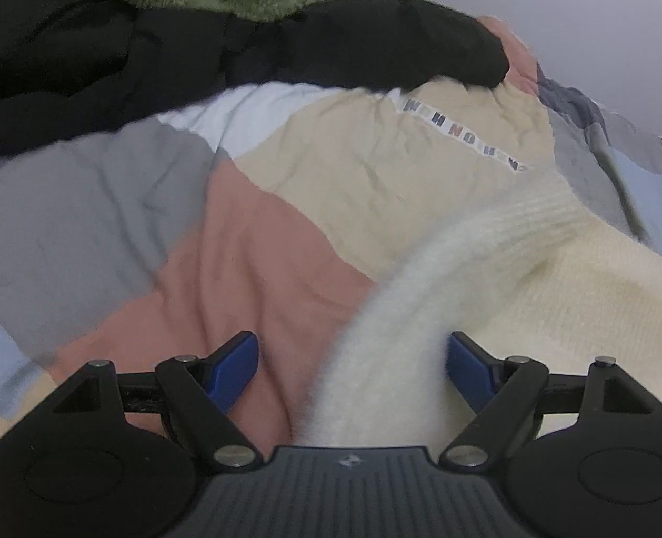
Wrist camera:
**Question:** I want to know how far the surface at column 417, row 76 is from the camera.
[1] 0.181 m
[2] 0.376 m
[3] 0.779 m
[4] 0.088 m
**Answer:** 2

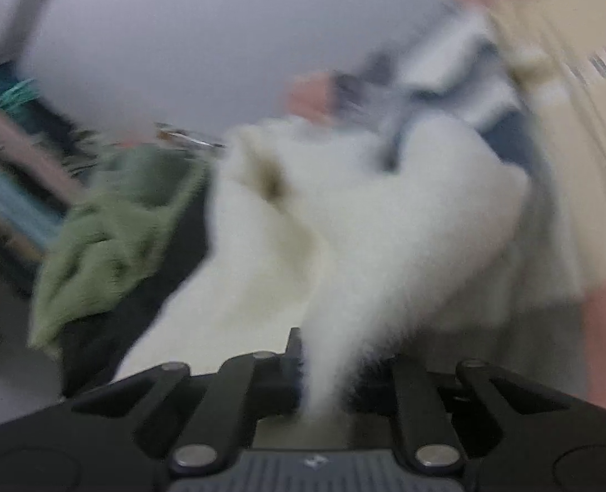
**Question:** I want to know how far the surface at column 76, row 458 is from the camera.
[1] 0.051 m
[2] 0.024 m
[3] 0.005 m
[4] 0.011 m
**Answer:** 1

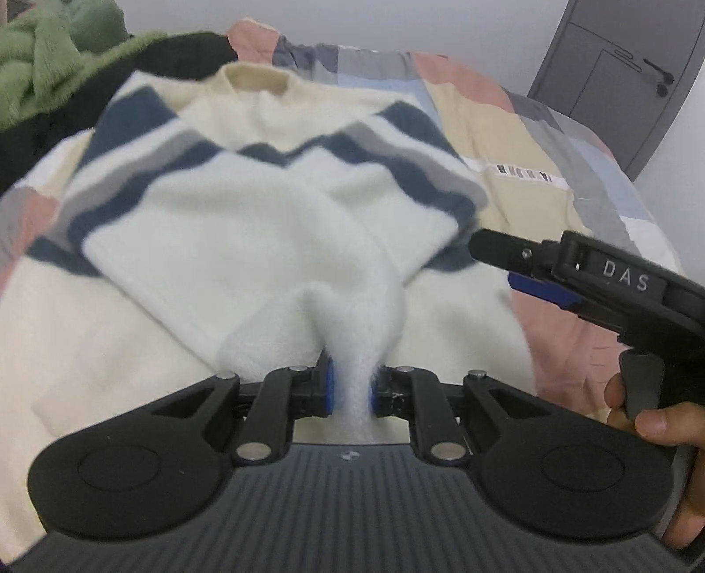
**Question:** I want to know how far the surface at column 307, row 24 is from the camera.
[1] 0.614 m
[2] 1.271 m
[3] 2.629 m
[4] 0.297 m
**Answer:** 2

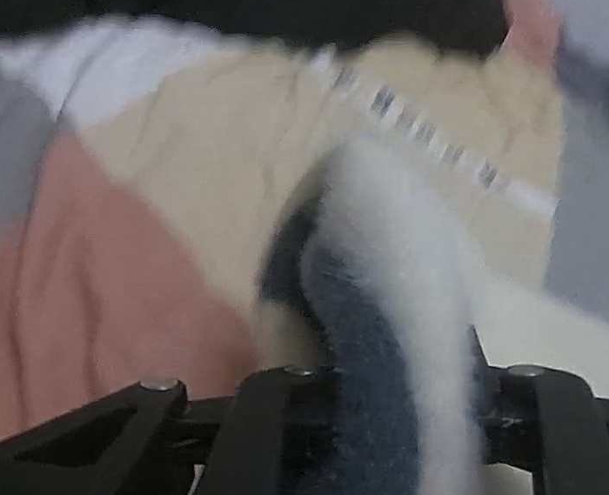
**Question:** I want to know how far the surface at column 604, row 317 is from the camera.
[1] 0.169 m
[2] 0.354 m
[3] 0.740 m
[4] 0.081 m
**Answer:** 2

